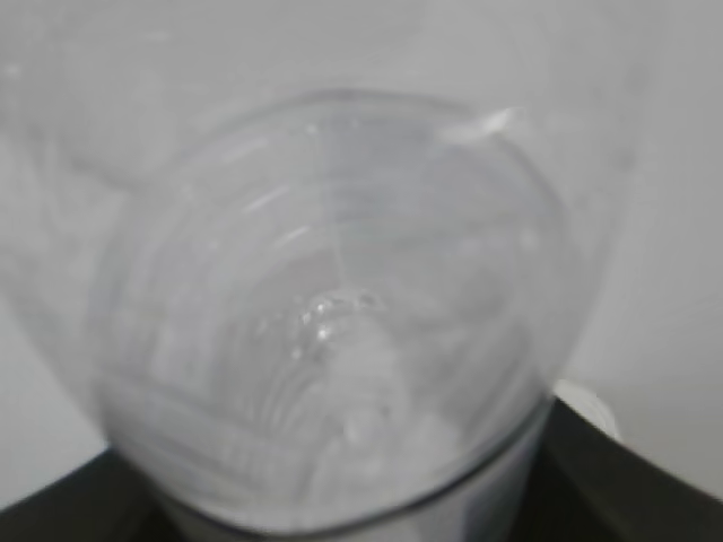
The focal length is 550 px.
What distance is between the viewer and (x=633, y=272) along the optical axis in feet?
1.55

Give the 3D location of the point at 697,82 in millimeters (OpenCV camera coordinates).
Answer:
(239, -121, 401)

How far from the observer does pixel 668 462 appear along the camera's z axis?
1.776 ft

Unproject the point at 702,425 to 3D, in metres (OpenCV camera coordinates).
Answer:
(0.317, 0.164, 0.524)

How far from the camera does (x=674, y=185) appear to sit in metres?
0.43

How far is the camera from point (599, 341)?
19.84 inches

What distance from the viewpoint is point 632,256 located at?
0.47m

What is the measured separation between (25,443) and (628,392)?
0.48 metres

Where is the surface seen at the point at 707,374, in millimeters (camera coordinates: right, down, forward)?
(311, 112, 506)

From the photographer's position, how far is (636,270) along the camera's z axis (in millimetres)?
471

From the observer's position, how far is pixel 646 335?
19.63 inches

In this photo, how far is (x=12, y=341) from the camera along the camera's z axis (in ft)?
1.15

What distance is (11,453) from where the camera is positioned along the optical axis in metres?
0.30

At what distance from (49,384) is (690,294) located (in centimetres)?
48.9
